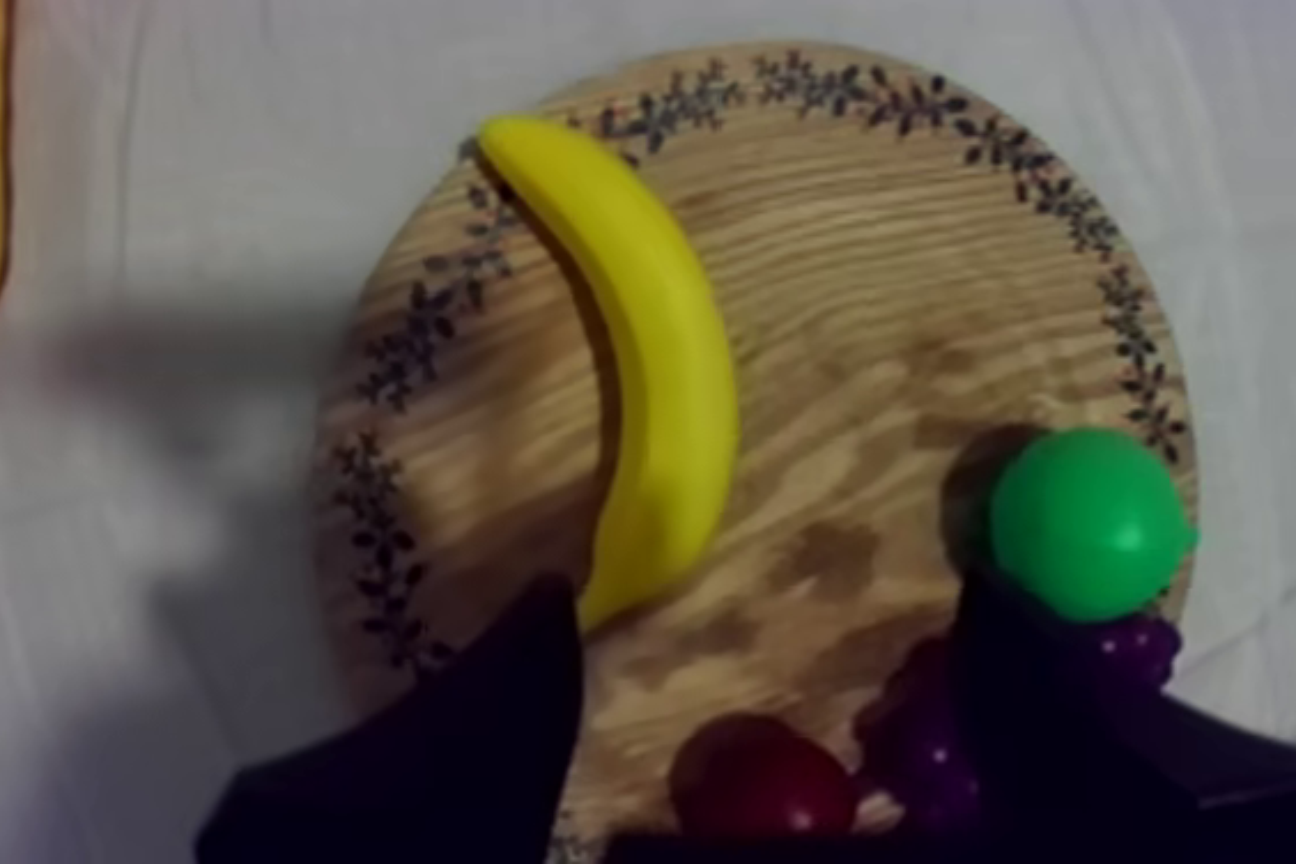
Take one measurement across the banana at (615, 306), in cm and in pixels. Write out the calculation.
Physical size: about 13.5 cm
Opposite edges: (579, 134), (675, 586)
Size in the image = sqrt((675 - 579)^2 + (586 - 134)^2) = 462 px
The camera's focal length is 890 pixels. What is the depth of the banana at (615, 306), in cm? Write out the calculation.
Distance from the camera = focal length * physical size / size in the image = 890 * 13.5 / 462 = 26.0 cm
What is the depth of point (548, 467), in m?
0.273
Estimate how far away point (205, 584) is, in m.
0.241
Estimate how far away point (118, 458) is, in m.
0.232
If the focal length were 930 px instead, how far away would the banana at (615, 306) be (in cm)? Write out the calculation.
Distance from the camera = focal length * physical size / size in the image = 930 * 13.5 / 462 = 27.2 cm
